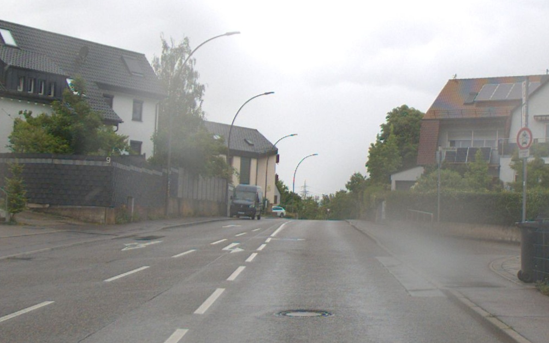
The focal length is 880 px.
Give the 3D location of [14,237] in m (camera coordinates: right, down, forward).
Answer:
(-7.60, 1.86, 26.39)

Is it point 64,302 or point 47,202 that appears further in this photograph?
point 47,202

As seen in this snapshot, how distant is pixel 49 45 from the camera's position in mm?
57880

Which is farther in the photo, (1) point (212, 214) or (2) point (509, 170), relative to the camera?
(1) point (212, 214)

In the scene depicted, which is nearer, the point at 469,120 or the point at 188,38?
the point at 469,120

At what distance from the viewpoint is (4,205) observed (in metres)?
38.8

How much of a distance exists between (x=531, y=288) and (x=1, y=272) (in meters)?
9.80

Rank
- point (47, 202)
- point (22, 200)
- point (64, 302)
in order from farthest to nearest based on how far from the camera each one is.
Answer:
point (47, 202) > point (22, 200) > point (64, 302)

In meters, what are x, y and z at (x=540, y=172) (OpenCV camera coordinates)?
(13.85, 0.05, 45.17)

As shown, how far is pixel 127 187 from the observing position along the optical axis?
1573 inches

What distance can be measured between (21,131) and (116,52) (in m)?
14.6

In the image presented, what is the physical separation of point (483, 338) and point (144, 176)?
34878 millimetres

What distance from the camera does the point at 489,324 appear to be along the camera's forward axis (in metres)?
10.4

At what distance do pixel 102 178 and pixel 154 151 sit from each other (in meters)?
25.0

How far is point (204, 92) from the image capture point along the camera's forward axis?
78898 millimetres

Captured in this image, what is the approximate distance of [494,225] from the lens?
38093 millimetres

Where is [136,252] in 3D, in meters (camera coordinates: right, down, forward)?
(-3.43, 1.94, 22.31)

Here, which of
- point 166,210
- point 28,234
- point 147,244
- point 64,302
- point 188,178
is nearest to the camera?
point 64,302

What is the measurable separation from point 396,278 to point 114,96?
46.2 meters

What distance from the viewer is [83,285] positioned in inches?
572

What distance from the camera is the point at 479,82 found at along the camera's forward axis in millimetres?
65117

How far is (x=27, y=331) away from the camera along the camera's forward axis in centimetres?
981

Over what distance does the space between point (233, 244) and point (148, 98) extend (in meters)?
36.2
